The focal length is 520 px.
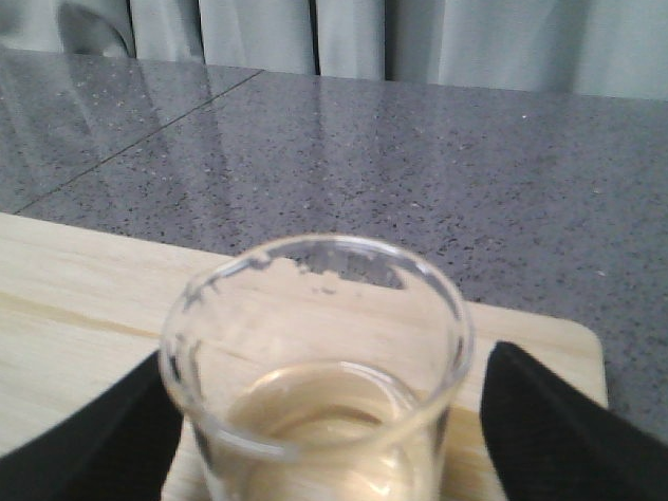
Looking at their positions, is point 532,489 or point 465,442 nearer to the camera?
point 532,489

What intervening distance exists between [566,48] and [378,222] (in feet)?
0.910

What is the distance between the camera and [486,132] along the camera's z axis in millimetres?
359

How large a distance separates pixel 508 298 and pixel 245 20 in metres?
0.393

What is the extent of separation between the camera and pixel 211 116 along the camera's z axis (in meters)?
0.399

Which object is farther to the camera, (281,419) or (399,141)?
(399,141)

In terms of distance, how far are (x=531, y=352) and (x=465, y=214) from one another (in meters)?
0.120

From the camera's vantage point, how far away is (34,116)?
0.405 meters

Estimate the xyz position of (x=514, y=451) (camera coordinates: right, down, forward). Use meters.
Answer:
(0.035, 0.039, 0.101)

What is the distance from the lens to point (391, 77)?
0.490 m

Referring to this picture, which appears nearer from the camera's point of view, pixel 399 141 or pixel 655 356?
pixel 655 356

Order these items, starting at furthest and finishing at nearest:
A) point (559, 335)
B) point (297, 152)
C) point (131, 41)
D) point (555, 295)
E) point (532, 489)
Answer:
point (131, 41), point (297, 152), point (555, 295), point (559, 335), point (532, 489)

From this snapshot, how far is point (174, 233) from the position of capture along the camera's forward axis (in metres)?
0.258

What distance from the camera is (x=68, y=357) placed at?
0.161m

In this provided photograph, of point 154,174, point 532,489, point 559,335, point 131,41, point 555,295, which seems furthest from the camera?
point 131,41

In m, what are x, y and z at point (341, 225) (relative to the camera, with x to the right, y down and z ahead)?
(0.004, -0.013, 0.260)

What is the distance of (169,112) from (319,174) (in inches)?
6.65

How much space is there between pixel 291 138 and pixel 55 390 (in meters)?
0.244

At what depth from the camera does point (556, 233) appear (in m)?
0.249

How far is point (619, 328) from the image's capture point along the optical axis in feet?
0.632

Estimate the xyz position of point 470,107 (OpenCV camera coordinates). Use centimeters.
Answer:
(10.7, -11.2, 40.3)

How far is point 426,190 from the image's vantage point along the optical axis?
0.950 ft

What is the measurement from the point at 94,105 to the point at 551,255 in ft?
1.216
